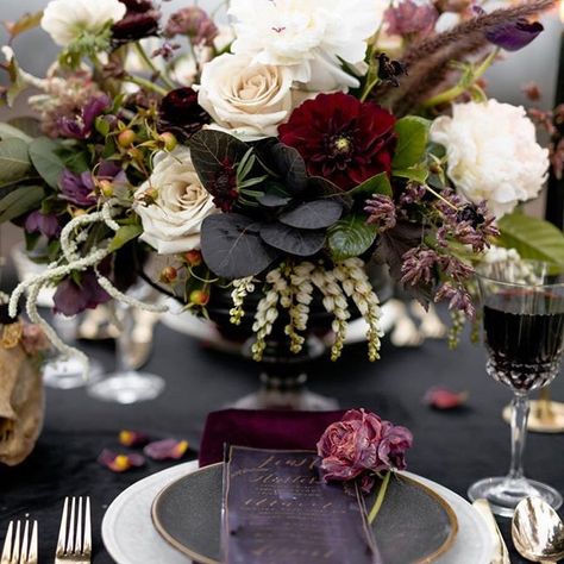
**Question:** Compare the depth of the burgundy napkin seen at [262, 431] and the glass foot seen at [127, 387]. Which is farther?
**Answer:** the glass foot

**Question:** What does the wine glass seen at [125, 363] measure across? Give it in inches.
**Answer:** 3.0 inches

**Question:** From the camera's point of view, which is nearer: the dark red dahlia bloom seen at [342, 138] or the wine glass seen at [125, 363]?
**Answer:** the dark red dahlia bloom

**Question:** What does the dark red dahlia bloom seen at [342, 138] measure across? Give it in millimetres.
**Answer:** 96 millimetres

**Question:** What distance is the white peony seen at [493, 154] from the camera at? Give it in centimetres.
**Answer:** 122.4 centimetres

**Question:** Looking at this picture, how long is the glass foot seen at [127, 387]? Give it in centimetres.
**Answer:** 8.1 centimetres

